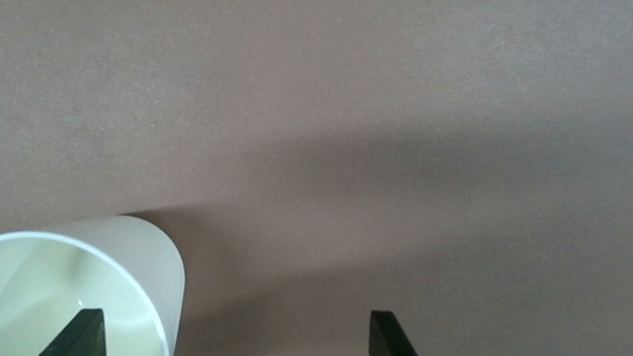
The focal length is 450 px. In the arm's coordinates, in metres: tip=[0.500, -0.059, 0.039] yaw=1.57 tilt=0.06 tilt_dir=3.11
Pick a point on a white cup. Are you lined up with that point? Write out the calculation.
White cup: pixel (2, 297)
Where the gripper would land: (243, 295)
Offset right in the image ≈ -0.085 m
Offset up in the image ≈ 0.016 m
Image right, in the arm's axes = (cos(yaw), sin(yaw)) = (cos(1.57), sin(1.57)) = (0.001, 1.000)
Image up, in the arm's axes = (-sin(yaw), cos(yaw)) = (-1.000, 0.001)
Move = offset right × image right + offset up × image up = -0.085 × (0.001, 1.000) + 0.016 × (-1.000, 0.001) = (-0.016, -0.085) m
Target = tip + move = (0.500, -0.059) + (-0.016, -0.085) = (0.484, -0.144) m
Distance to move = √((-0.016)² + (-0.085)²) = 0.086 m
Lined up (within 0.02 m)? 0.086 ≥ 0.02, so no
